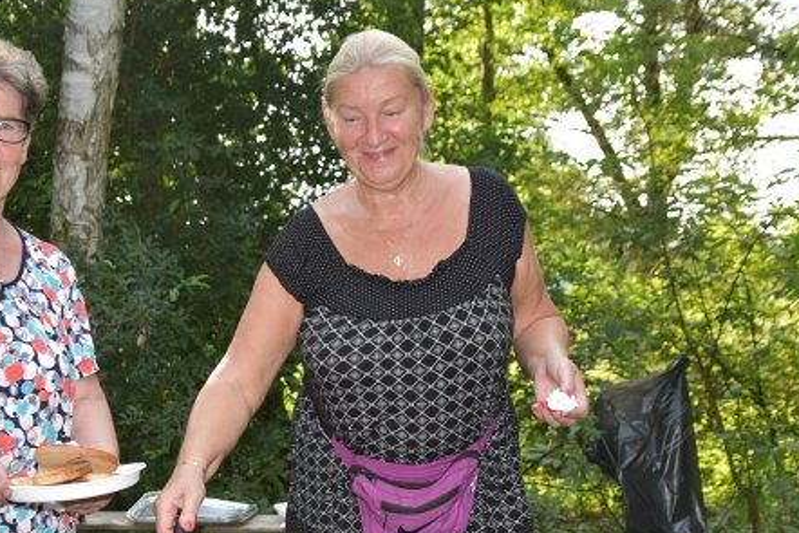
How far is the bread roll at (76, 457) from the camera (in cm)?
225.0
